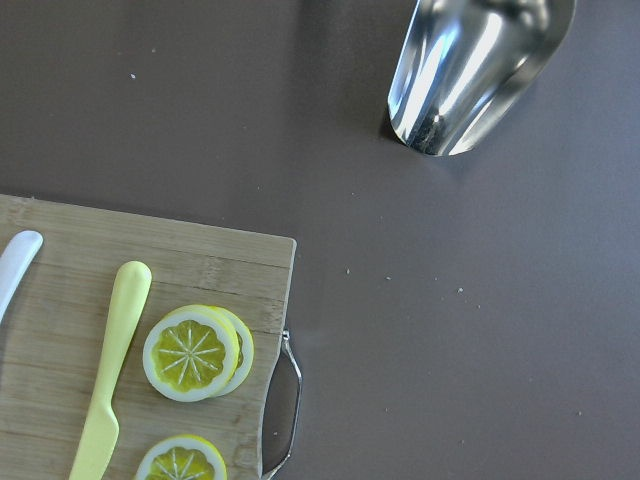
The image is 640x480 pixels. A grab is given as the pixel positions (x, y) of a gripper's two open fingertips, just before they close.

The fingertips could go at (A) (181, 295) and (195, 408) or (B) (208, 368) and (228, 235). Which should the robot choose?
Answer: A

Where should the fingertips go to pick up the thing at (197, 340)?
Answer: [[138, 378], [256, 326]]

